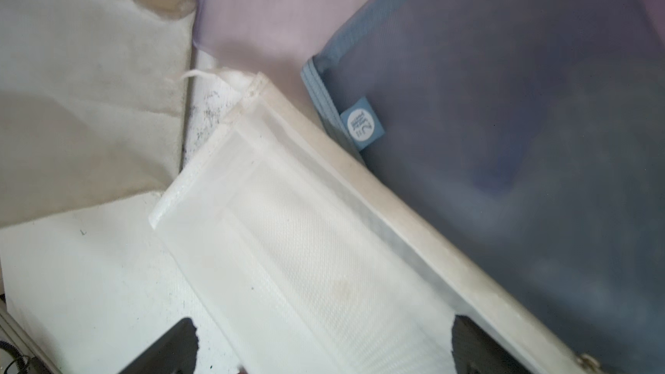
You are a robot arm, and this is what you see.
Is the blue-grey pouch near column 504, row 139 right of the gripper or left of it? right
wrist camera vertical offset from the gripper's centerline to the blue-grey pouch near column 504, row 139
I need it in mm. Use signs: + is down. -53
How deep is the blue-grey pouch near column 504, row 139 relative to the fingertips, in the gripper's pointing direction in mm? 52
